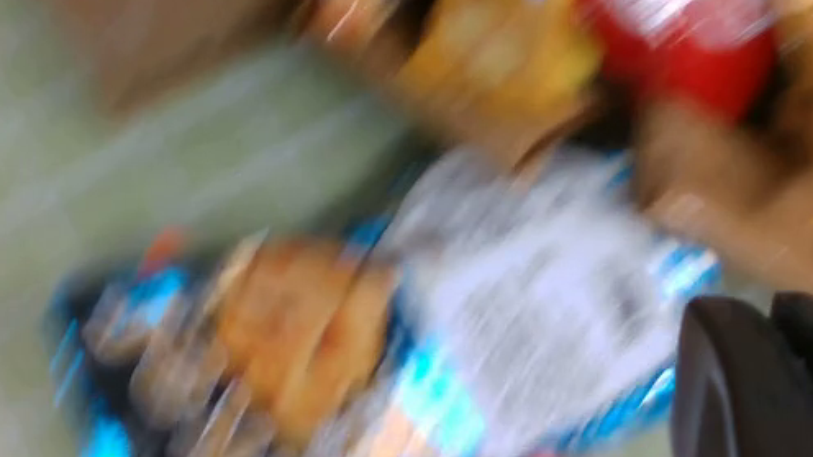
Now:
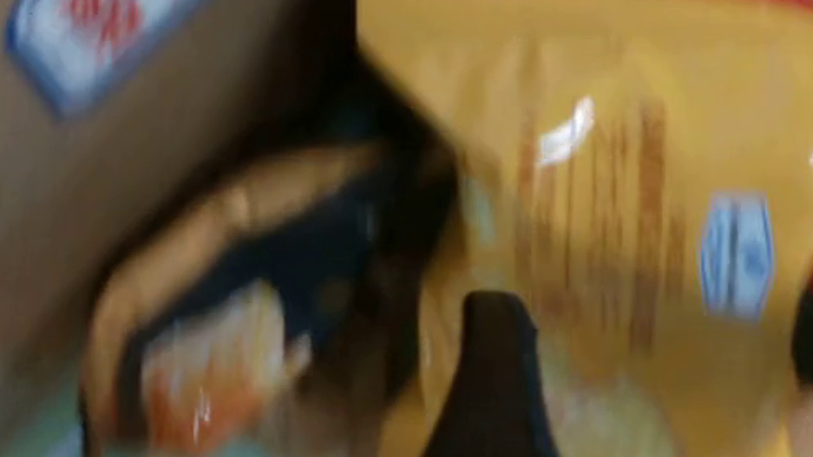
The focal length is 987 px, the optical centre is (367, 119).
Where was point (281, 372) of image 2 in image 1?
[378, 1]
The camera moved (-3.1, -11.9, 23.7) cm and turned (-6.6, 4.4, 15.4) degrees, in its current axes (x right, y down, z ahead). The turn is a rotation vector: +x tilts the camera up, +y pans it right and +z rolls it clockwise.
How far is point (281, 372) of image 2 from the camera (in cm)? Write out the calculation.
Match in image 1: (378, 1)
Lens distortion: small
Without the rotation = (378, 1) rotated by (6.6, -4.4, -15.4) degrees = (254, -104)
Parallax in y = -104 − 372 = -476 px
Pixels from centre = -104 − 119 = -223 px
Depth = (focal length × move down − pixels from centre × move ahead) ÷ parallax = (987 × (-11.9) − (-223) × 23.7) ÷ (-476) = (-11745.3 − (-5285.1)) ÷ (-476) = -6460.2 ÷ (-476) = 13.6 cm
